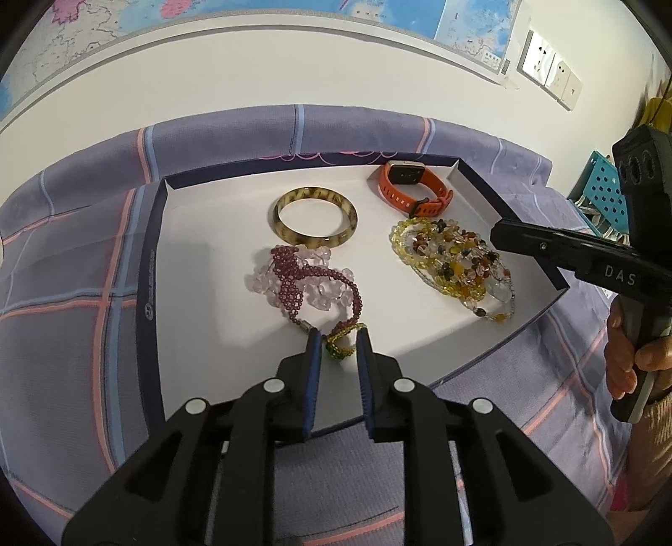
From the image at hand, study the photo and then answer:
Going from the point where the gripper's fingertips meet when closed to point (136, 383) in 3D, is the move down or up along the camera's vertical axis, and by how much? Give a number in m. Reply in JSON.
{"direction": "down", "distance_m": 0.026}

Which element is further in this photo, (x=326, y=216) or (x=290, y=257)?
(x=326, y=216)

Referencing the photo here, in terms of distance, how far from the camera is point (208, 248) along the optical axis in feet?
0.517

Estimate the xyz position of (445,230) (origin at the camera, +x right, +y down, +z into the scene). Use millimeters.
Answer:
(90, -34, 200)

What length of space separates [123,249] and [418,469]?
0.704 feet

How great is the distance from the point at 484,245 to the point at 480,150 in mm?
248

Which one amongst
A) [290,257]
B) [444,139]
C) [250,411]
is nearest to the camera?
[250,411]

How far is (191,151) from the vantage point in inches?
8.48

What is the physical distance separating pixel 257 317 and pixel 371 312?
0.218ft

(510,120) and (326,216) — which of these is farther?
(510,120)

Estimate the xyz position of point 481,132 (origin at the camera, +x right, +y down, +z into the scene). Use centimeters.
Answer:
(23.1, -22.3, 32.5)

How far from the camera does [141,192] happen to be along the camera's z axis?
0.575 feet

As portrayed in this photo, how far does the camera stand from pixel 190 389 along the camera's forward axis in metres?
0.105

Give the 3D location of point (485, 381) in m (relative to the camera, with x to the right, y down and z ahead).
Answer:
(0.095, 0.070, 0.135)

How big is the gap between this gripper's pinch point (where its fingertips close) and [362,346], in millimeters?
28

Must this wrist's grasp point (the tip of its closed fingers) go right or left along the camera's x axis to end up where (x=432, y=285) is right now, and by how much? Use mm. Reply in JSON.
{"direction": "right", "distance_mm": 67}

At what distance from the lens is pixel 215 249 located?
158 millimetres

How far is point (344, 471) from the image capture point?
9.7cm

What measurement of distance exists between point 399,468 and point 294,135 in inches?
11.72

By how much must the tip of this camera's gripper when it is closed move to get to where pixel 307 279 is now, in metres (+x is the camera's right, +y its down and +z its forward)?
(-0.016, -0.031, 0.011)

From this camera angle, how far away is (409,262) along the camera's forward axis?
178 mm

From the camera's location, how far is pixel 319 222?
18.8cm

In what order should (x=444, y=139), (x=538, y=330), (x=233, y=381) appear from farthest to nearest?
(x=444, y=139), (x=538, y=330), (x=233, y=381)

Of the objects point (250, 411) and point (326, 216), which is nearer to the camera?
point (250, 411)

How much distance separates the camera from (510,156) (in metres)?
0.362

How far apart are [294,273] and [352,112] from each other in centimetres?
22.0

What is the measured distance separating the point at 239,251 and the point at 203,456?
130 mm
